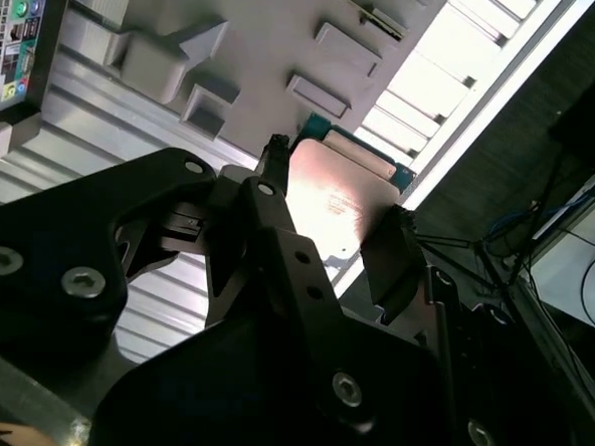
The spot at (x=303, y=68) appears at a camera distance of 34.2 cm.
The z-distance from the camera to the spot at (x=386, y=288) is 13.2 cm.
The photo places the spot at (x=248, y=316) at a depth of 7.8 cm.
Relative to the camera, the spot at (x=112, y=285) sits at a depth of 6.6 cm.
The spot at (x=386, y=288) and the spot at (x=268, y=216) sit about 5.5 cm from each other.
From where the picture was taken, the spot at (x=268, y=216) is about 9.8 cm away.
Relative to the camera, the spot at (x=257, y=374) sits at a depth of 6.7 cm.
